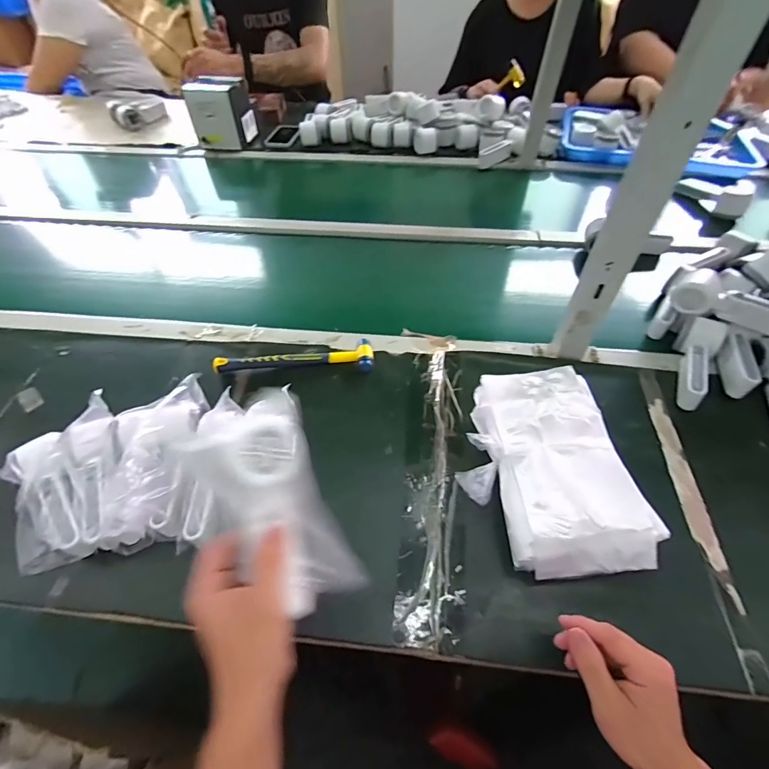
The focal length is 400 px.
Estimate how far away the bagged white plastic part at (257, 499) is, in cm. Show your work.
Edge pixels: (229, 410), (309, 614)
True span ≈ 17.8 cm
Apparent span = √((309 − 229)² + (614 − 410)²) = 219 px
Depth = focal length × true span ÷ apparent span = 400 × 17.8 ÷ 219 = 32.5 cm
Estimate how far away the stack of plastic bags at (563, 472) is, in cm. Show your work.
Edge pixels: (490, 375), (601, 574)
True span ≈ 27.8 cm
Apparent span = √((601 − 490)² + (574 − 375)²) = 228 px
Depth = focal length × true span ÷ apparent span = 400 × 27.8 ÷ 228 = 48.8 cm
